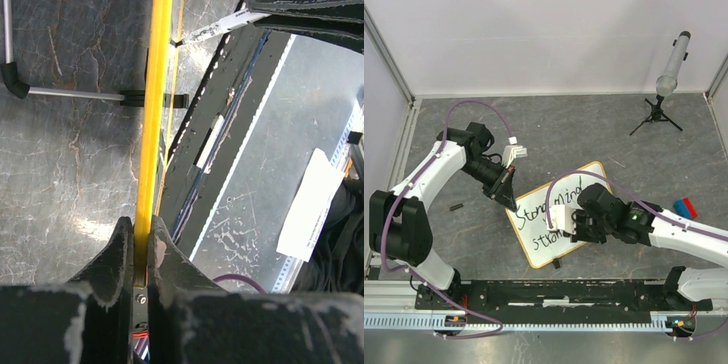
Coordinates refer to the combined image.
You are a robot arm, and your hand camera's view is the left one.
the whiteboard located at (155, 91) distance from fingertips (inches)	2.6
